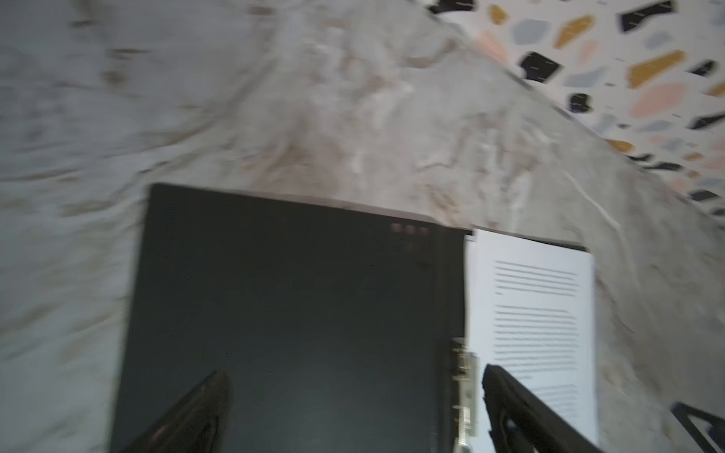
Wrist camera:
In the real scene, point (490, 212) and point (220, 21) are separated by 30.5 cm, point to point.
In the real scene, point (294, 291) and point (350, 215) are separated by 7.3 cm, point to point.
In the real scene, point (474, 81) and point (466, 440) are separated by 36.3 cm, point to point.
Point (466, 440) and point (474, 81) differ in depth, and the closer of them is point (466, 440).
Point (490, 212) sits 29.7 cm from the camera.
